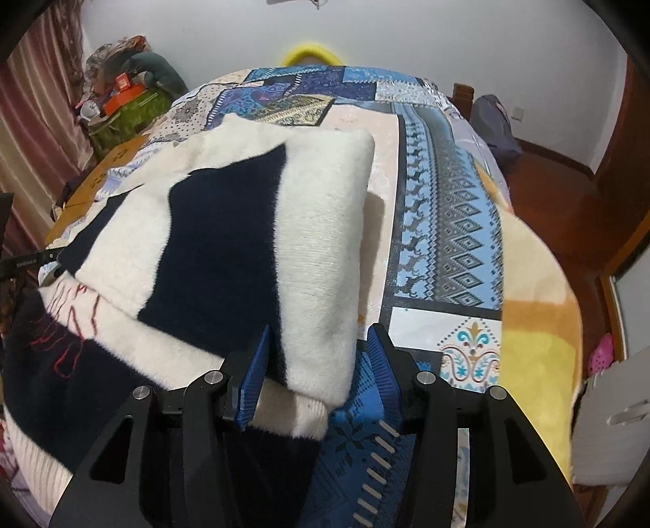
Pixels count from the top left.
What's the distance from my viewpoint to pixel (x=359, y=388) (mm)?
132

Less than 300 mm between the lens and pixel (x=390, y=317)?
Yes.

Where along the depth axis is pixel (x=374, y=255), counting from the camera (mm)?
174

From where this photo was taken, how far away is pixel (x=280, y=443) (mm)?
96

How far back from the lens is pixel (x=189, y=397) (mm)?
63

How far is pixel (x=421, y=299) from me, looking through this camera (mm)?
156

